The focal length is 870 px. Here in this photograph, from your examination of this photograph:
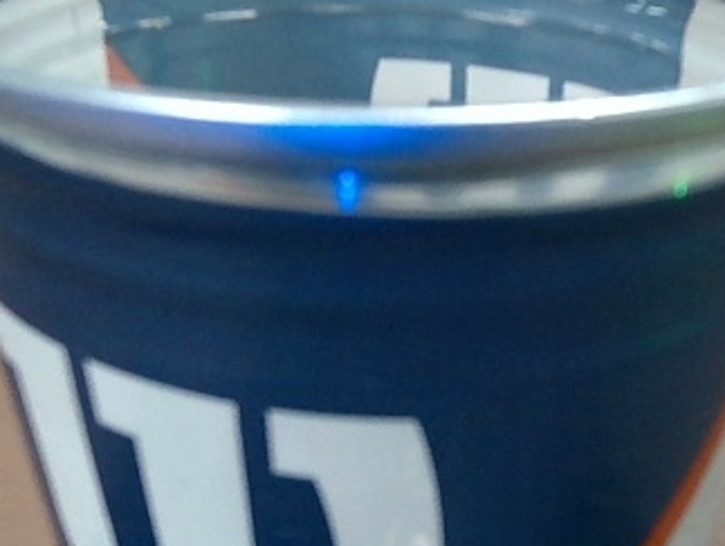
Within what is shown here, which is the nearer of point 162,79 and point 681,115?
point 681,115

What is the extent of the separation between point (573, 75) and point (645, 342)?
64 mm

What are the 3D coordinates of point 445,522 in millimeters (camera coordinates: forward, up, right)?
(70, -20, 7)

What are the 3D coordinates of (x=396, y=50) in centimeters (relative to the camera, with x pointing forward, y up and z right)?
(12.9, 3.2, 0.5)

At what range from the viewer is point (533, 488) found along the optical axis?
0.227 ft

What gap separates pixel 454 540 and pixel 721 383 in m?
0.03

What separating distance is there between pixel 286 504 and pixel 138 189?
27mm

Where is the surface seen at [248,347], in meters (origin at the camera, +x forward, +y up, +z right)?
(0.065, -0.006, -0.008)

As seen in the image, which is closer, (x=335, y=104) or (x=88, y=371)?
(x=88, y=371)

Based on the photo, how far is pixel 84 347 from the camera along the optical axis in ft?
0.23

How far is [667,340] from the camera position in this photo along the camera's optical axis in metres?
0.07

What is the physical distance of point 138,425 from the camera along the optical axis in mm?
72

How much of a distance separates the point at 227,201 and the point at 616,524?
4.4cm

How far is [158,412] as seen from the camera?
0.233 ft

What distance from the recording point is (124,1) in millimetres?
114

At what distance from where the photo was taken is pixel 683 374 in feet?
0.23

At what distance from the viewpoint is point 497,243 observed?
61mm

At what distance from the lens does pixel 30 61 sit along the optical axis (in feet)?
0.33

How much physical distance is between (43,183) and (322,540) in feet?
0.12

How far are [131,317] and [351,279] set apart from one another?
1.8 centimetres

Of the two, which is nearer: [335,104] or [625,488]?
[625,488]
